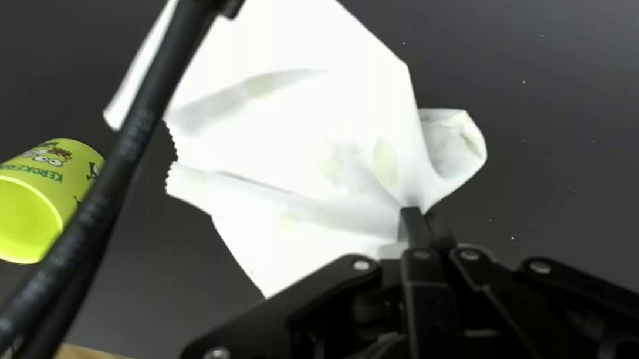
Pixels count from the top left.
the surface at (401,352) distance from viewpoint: 8.8cm
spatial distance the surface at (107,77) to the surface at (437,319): 42.6cm
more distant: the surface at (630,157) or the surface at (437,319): the surface at (630,157)
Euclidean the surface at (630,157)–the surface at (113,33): 52.4cm
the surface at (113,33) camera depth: 40.9cm
